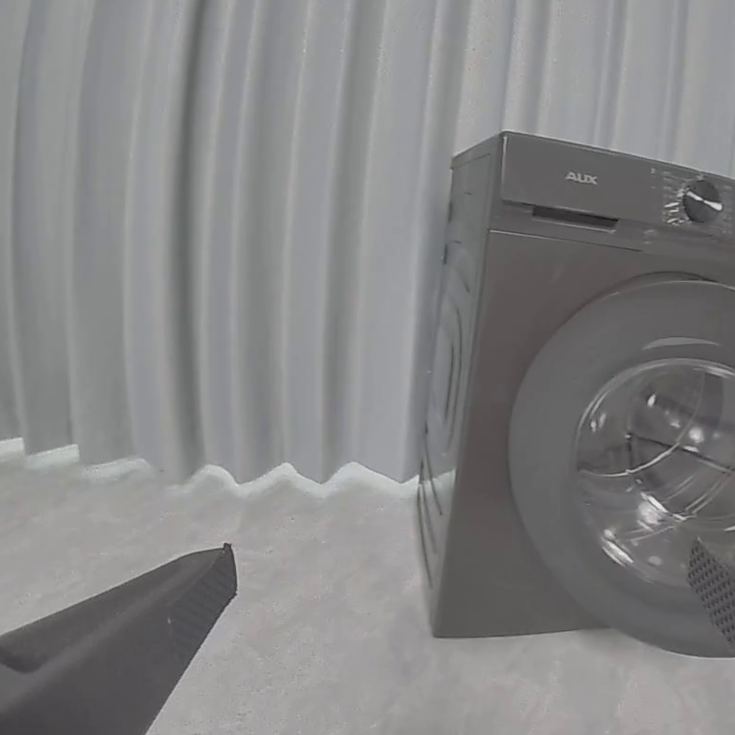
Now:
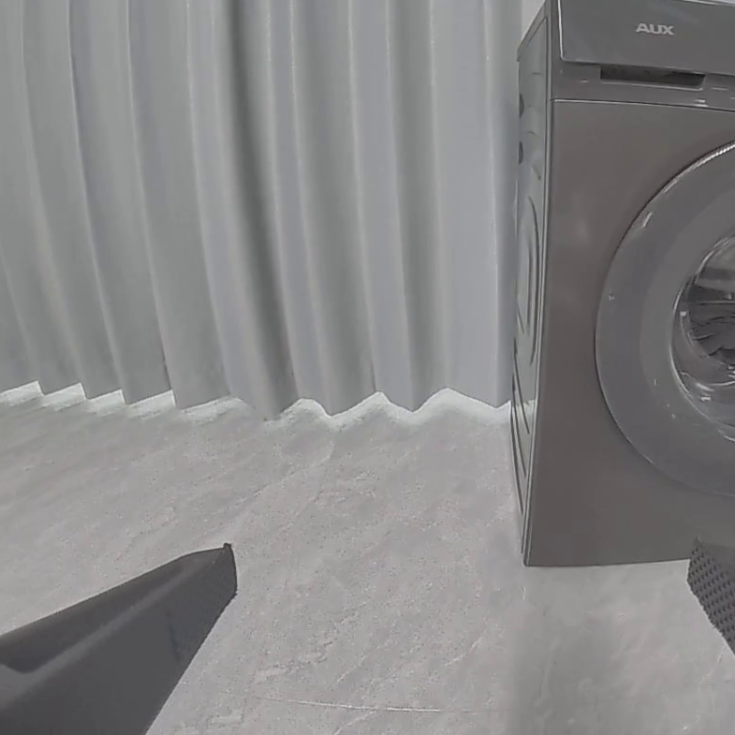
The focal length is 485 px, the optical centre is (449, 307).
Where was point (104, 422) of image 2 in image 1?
[1, 471]
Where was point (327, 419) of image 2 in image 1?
[234, 488]
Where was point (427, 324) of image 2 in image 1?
[340, 401]
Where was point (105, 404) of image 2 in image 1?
[3, 451]
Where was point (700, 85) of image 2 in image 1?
[614, 227]
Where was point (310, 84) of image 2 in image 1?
[254, 161]
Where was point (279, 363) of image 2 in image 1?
[190, 429]
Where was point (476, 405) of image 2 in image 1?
[381, 480]
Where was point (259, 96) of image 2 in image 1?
[202, 165]
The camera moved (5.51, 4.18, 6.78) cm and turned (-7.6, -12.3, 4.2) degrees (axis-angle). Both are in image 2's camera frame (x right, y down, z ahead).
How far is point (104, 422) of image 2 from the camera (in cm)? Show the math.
In image 1: (1, 471)
Lens distortion: too large to triangulate
Depth by eye: about 115.4 cm
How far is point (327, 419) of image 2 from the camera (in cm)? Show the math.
In image 1: (234, 488)
Lens distortion: too large to triangulate
Depth by eye: about 120.8 cm
